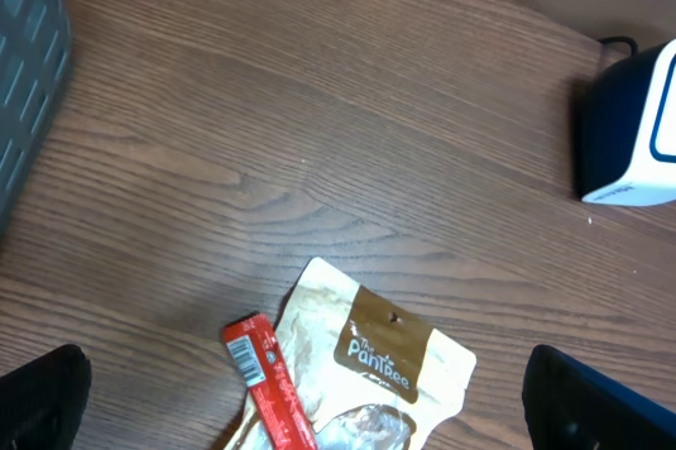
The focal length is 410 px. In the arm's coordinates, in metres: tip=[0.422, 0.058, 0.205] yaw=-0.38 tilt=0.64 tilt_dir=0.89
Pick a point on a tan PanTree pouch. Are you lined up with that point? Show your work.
Tan PanTree pouch: pixel (380, 372)
Spot straight below the gripper: (235, 313)
Gap right in the image ≈ 0.101 m
Gap up in the image ≈ -0.039 m
Image right, in the arm's axes = (cos(yaw), sin(yaw)) = (cos(-0.38), sin(-0.38)) = (0.929, -0.371)
Image up, in the arm's axes = (-sin(yaw), cos(yaw)) = (0.371, 0.929)
Move = gap right × image right + gap up × image up = 0.101 × (0.929, -0.371) + (-0.039) × (0.371, 0.929) = (0.079, -0.074) m
Goal = tip + move = (0.422, 0.058) + (0.079, -0.074) = (0.501, -0.016) m
Length of the move = √(0.079² + (-0.074)²) = 0.108 m
Lined up (within 0.02 m)? 0.108 ≥ 0.02, so no
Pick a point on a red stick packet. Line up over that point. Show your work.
Red stick packet: pixel (249, 335)
Spot straight below the gripper: (235, 313)
Gap right in the image ≈ 0.009 m
Gap up in the image ≈ -0.015 m
Image right, in the arm's axes = (cos(yaw), sin(yaw)) = (cos(-0.38), sin(-0.38)) = (0.929, -0.371)
Image up, in the arm's axes = (-sin(yaw), cos(yaw)) = (0.371, 0.929)
Move = gap right × image right + gap up × image up = 0.009 × (0.929, -0.371) + (-0.015) × (0.371, 0.929) = (0.003, -0.017) m
Goal = tip + move = (0.422, 0.058) + (0.003, -0.017) = (0.425, 0.041) m
Length of the move = √(0.003² + (-0.017)²) = 0.017 m
Lined up before the move (within 0.02 m)? 0.017 < 0.02, so yes
